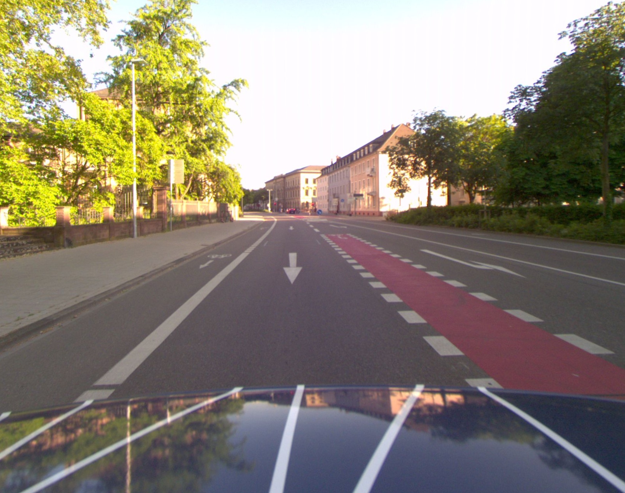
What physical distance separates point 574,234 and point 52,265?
20209 mm

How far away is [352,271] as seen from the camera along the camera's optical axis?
9.12m

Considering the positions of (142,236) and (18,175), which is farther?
(142,236)

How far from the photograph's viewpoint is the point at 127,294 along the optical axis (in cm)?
699

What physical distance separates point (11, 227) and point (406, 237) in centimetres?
1725

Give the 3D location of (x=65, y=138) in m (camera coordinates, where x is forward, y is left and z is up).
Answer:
(14.49, 10.73, 4.67)

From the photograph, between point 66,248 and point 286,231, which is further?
point 286,231

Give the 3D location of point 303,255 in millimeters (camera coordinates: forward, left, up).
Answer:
(12187, 340, -266)

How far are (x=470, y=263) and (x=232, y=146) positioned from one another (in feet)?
109

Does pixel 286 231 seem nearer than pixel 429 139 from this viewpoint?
Yes

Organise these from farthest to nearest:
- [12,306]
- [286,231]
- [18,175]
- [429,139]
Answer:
[429,139]
[286,231]
[18,175]
[12,306]

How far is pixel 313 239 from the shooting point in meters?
18.0

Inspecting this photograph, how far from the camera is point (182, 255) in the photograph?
12.0m

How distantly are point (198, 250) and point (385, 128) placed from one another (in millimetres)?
65726

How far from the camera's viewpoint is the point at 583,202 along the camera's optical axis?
2597cm

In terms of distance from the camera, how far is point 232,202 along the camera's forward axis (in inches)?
1644

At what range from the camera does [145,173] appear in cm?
1736

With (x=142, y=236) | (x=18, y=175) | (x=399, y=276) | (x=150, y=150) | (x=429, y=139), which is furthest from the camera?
(x=429, y=139)

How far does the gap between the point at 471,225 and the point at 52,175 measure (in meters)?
25.2

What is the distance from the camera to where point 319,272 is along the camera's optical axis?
30.0 feet

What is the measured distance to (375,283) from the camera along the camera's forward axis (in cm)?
767

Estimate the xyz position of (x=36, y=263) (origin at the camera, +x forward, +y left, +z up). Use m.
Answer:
(9.73, 7.73, -0.47)

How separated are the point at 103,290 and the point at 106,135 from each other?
1169cm
